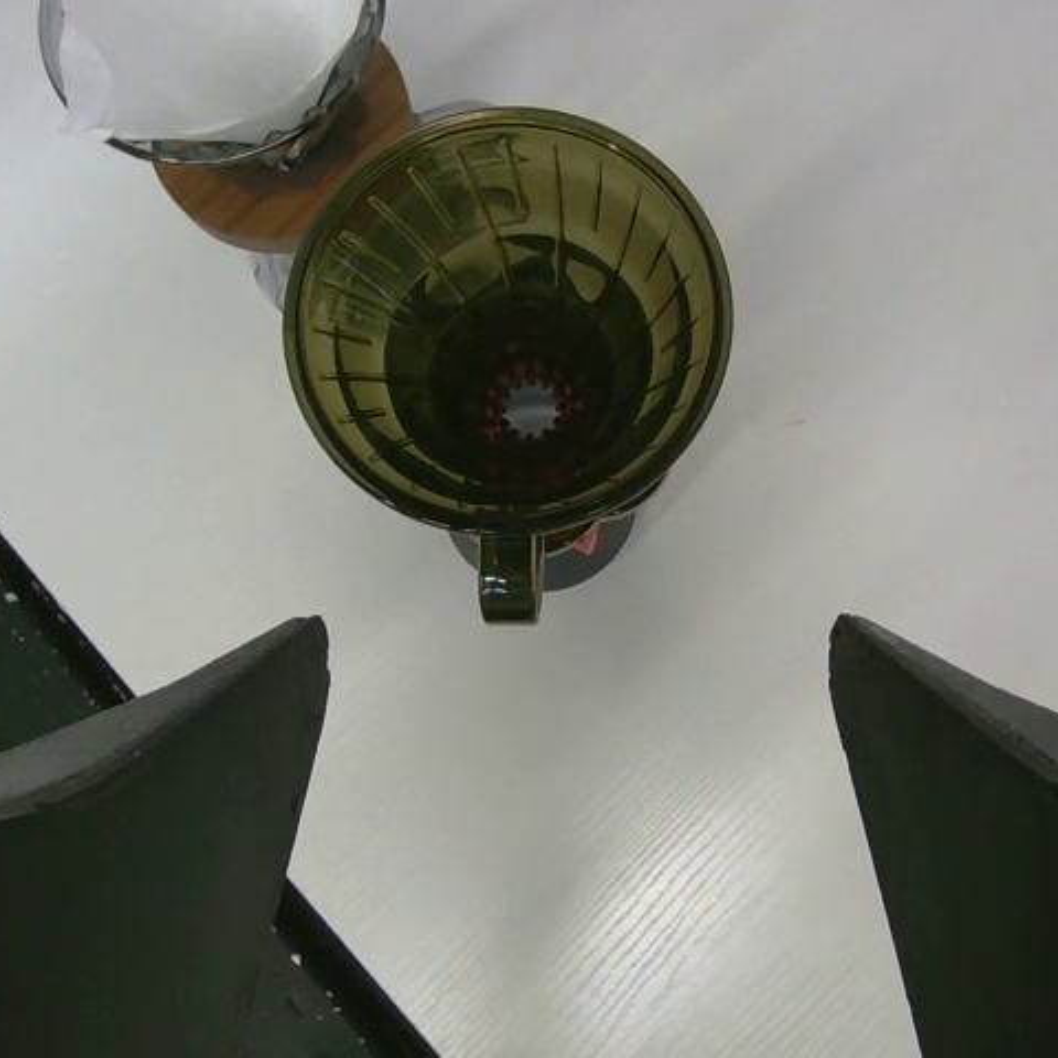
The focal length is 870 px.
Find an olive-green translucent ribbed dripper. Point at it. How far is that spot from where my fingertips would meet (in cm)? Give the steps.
Where the fingertips would meet: pixel (576, 633), depth ≈ 14.9 cm
Olive-green translucent ribbed dripper: pixel (508, 314), depth ≈ 26.6 cm
Ahead = object depth − fingertip depth = 26.6 − 14.9 = 11.7 cm
Right of the fingertips ≈ -2.2 cm
Down from the fingertips ≈ -8.5 cm
Straight-line distance = √(ahead² + right² + down²) = √(11.7² + (-2.2)² + (-8.5)²) = 14.6 cm
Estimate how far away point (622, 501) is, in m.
0.20
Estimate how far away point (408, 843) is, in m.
0.38
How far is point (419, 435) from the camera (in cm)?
23.5
